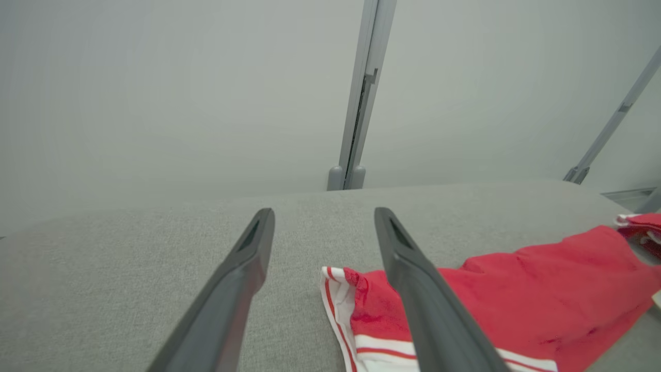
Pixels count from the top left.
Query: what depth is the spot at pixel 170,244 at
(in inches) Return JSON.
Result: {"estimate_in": 11.1}
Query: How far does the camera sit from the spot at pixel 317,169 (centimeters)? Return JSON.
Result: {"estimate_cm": 71.2}
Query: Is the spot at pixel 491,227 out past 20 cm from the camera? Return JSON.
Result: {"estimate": true}
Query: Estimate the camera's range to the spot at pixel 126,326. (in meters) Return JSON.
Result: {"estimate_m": 0.203}
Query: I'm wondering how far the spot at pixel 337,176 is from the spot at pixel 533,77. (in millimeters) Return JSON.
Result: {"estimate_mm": 649}
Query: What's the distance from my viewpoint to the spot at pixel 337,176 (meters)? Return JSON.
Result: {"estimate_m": 0.726}
